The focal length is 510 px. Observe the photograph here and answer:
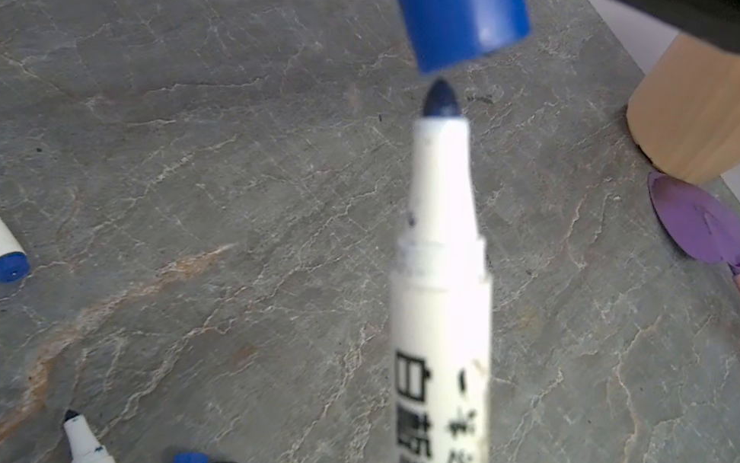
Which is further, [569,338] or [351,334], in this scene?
[569,338]

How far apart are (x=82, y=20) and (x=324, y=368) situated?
9.08 inches

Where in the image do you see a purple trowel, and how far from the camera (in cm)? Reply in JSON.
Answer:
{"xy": [705, 223], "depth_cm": 41.5}

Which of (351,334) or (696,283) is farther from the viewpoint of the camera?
(696,283)

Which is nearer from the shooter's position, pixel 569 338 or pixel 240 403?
pixel 240 403

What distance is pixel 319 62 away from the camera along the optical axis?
1.209 feet

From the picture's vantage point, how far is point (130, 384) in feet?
0.757

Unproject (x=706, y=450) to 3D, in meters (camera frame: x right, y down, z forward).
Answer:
(0.231, 0.140, 0.322)

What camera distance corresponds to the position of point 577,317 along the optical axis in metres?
0.339

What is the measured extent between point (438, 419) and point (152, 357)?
0.208m

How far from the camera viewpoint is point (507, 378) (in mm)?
296

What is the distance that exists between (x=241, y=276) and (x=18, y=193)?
0.103 m

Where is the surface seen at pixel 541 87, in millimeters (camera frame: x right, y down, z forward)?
(159, -122, 459)

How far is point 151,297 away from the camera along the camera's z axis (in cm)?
25.1

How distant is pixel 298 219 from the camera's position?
30.0 centimetres

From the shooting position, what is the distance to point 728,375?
365 mm

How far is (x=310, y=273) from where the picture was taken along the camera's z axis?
28.6 centimetres

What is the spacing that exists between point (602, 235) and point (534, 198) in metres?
0.065
